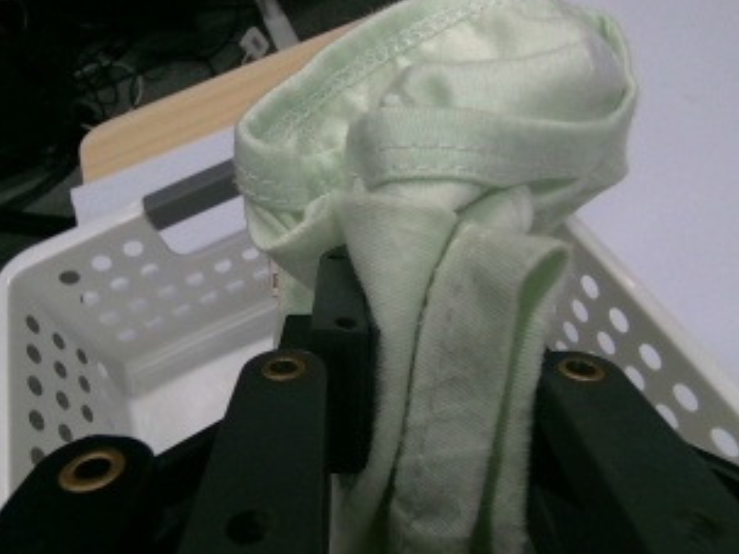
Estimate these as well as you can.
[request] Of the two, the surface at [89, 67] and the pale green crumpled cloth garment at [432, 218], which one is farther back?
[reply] surface at [89, 67]
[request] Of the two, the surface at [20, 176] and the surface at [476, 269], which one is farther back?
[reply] surface at [20, 176]
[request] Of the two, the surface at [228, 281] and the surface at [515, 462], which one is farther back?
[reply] surface at [228, 281]
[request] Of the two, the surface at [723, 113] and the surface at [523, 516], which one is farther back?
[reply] surface at [723, 113]
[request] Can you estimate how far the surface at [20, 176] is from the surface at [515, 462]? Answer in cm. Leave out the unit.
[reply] 170.9
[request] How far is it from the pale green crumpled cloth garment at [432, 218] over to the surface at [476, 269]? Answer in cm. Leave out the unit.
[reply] 1.2
